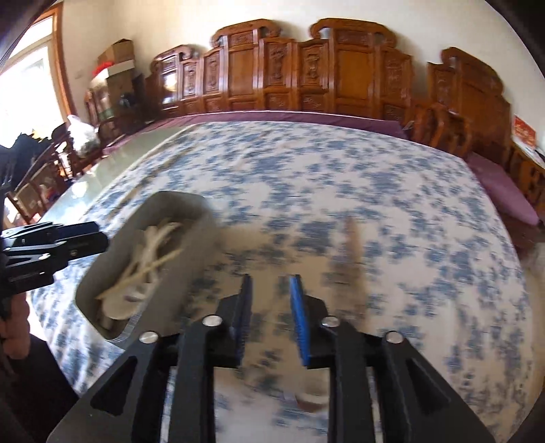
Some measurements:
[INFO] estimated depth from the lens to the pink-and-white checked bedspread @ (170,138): No pink-and-white checked bedspread in view
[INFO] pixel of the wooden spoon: (353,245)
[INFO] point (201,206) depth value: 27.6 cm
